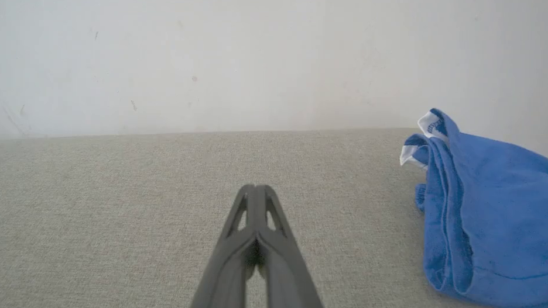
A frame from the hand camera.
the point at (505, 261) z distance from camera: 20.0 centimeters
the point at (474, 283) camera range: 18.4 centimeters
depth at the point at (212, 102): 53.6 centimeters
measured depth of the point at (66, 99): 52.2 centimeters
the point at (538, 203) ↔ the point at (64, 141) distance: 53.3 centimeters
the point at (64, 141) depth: 39.0 centimeters
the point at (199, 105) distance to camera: 53.8 centimeters
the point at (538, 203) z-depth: 22.8 centimeters
